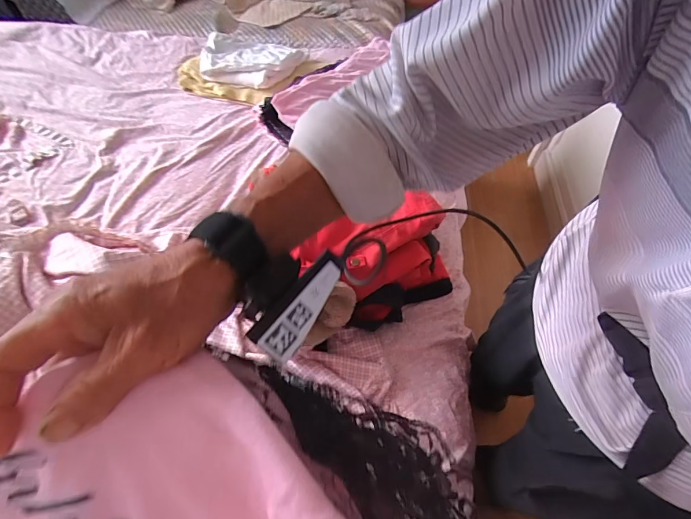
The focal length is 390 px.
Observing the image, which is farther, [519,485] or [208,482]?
[519,485]

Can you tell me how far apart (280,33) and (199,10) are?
343 millimetres

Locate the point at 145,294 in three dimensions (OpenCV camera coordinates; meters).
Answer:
(-0.100, 0.017, 0.192)

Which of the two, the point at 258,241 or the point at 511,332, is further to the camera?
the point at 511,332

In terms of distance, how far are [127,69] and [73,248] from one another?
68.0 cm

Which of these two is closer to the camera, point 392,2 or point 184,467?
point 184,467

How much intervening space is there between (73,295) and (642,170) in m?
0.336

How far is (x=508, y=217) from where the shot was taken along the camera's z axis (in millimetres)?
1402

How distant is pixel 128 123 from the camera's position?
3.394 ft

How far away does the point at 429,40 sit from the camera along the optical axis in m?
0.242

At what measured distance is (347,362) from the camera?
688 millimetres

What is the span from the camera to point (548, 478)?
17.98 inches

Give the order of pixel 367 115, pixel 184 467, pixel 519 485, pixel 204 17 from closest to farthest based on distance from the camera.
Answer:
pixel 184 467
pixel 367 115
pixel 519 485
pixel 204 17

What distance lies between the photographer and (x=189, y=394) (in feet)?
0.642

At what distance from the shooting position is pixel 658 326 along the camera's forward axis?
254 mm

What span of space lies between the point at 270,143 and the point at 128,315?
0.922 metres

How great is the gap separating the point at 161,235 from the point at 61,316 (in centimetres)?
69.8

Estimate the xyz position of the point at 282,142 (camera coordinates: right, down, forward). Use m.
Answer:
(-0.167, -0.309, 1.023)

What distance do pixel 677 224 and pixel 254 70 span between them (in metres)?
1.081

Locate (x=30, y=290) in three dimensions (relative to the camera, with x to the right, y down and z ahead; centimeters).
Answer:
(-57.0, 5.6, 69.8)

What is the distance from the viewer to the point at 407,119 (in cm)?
26.3

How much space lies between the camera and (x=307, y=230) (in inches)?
10.43

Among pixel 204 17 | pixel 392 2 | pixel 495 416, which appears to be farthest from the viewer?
pixel 392 2
